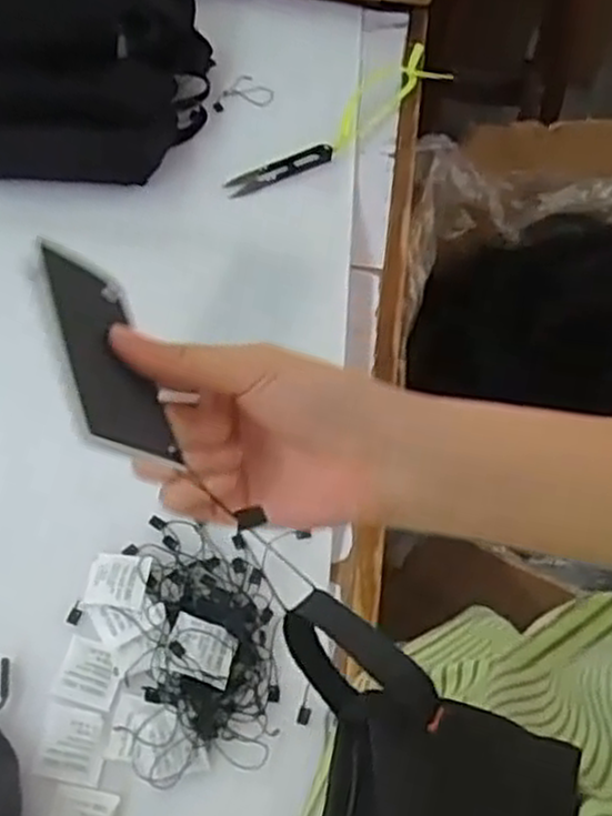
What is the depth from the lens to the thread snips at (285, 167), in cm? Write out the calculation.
Opposite edges: (226, 191), (333, 148)
Real span across the view ~ 10.2 cm
Span in the image = sqrt((333 - 226)**2 + (191 - 148)**2) = 115 px
Focal length ~ 850 px
Depth = focal length * real span / span in the image = 850 * 10.2 / 115 = 75.4 cm
